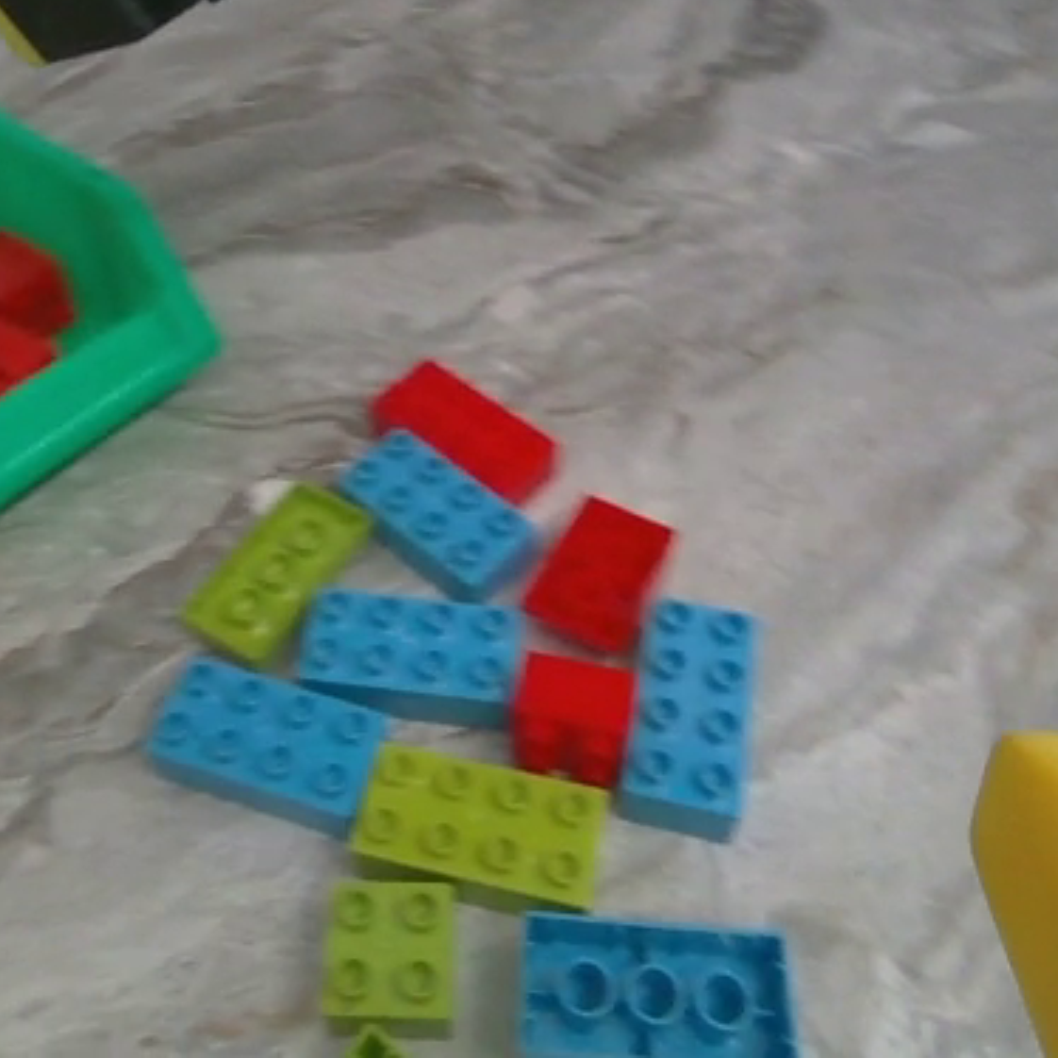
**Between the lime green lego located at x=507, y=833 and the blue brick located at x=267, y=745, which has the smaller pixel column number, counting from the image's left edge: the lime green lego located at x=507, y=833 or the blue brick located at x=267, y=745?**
the blue brick

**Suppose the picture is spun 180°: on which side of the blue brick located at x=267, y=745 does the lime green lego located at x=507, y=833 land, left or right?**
left

